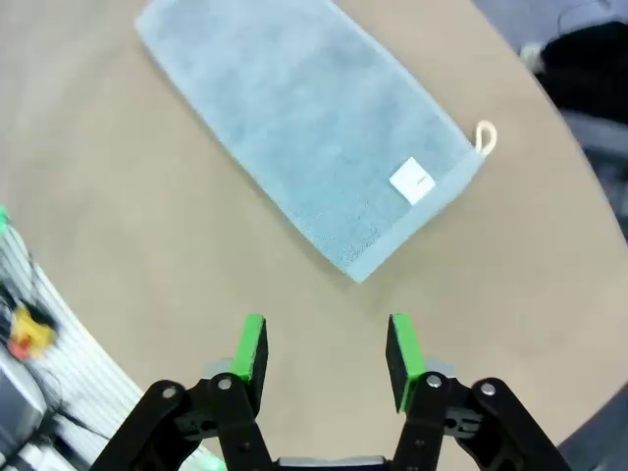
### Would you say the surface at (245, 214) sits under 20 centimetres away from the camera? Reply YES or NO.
NO

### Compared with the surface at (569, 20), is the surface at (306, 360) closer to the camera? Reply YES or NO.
YES

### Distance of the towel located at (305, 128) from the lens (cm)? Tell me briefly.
Estimated at 32.2 centimetres.

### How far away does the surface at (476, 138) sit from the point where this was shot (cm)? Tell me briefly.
Close to 31.3 centimetres.

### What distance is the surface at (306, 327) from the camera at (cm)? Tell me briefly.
Roughly 36.4 centimetres from the viewpoint.

